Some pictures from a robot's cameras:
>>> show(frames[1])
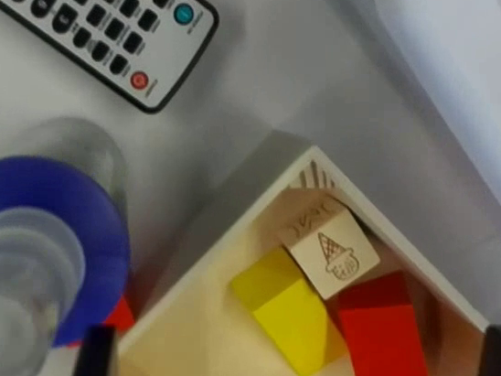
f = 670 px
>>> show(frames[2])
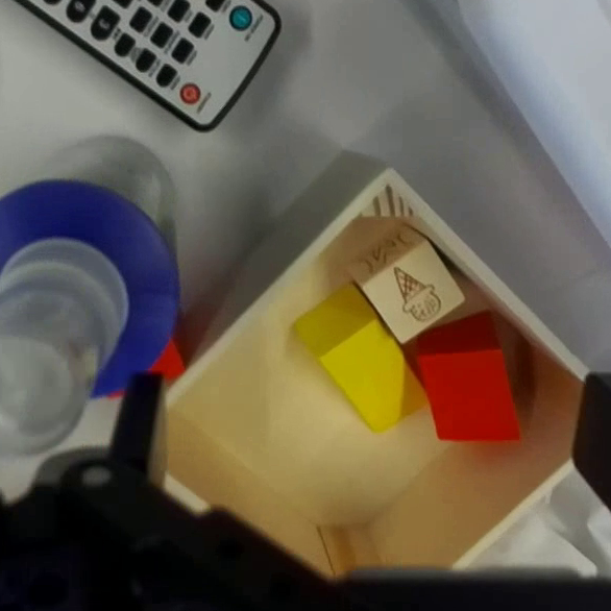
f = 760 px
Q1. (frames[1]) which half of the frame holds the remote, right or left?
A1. Left.

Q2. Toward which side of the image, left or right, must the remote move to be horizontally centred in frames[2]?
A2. Right.

